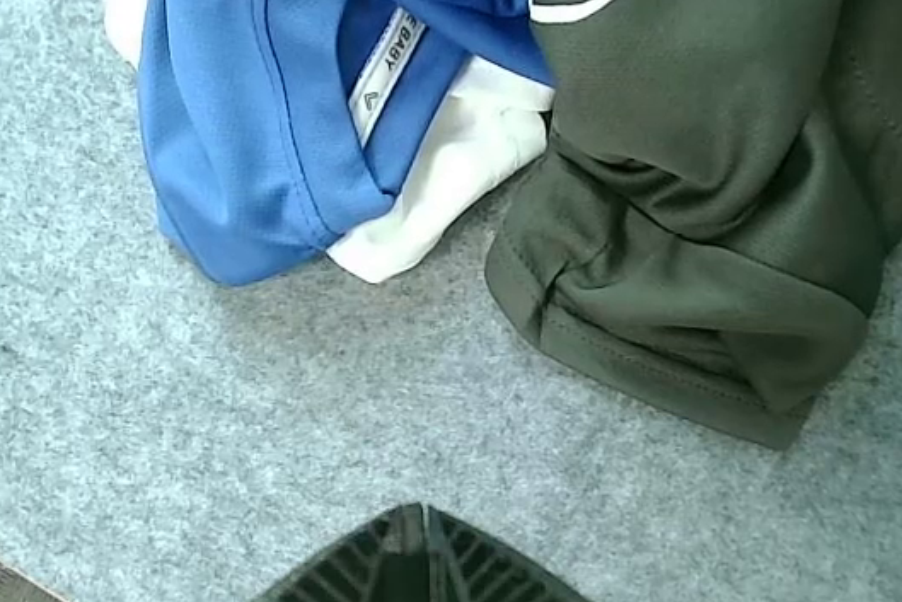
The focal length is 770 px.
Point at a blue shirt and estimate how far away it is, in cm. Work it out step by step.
Location: (251, 118)
Edges: (142, 133), (544, 133)
Span in the image = 544 - 142 = 402 px
Real span ≈ 12.2 cm
Distance = focal length * real span / span in the image = 770 * 12.2 / 402 = 23.4 cm
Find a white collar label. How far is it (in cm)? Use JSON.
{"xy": [379, 70], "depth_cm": 21.7}
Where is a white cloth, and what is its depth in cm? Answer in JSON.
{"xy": [437, 171], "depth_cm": 23.4}
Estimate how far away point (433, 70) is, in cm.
22.3
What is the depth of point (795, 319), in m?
0.20
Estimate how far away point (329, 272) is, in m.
0.27
